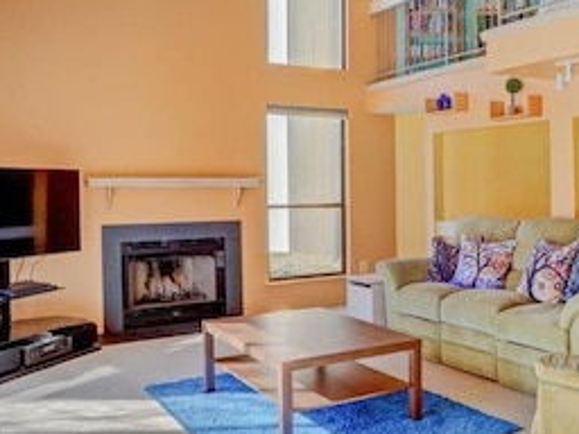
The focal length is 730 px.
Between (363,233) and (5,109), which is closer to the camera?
(5,109)

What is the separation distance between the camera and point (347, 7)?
8143 millimetres

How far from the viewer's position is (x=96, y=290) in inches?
275

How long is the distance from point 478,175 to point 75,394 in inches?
176

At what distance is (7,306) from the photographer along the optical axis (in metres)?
5.84

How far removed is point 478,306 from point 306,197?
3.64m

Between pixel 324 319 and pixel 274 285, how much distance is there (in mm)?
2803

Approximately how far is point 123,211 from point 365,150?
2.64 meters

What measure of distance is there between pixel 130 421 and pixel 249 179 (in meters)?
3.41

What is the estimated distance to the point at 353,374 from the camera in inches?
175

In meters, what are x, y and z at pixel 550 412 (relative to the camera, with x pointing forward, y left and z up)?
(2.67, -0.99, -0.75)

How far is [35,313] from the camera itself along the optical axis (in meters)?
6.79

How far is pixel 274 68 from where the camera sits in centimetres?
773

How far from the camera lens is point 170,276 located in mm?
7297

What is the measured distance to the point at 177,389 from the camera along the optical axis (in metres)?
5.07

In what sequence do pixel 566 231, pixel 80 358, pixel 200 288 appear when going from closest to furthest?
pixel 566 231 < pixel 80 358 < pixel 200 288

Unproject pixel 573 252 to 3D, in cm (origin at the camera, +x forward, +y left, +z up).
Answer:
(466, -190, -24)

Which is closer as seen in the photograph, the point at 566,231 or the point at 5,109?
the point at 566,231

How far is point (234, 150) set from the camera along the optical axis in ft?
24.7

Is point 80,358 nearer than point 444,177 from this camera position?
Yes

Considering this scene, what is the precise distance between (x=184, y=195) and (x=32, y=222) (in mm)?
1477

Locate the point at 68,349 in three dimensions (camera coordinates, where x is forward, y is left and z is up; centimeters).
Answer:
(621, 162, -100)

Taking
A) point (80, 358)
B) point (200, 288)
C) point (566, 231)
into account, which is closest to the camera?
point (566, 231)
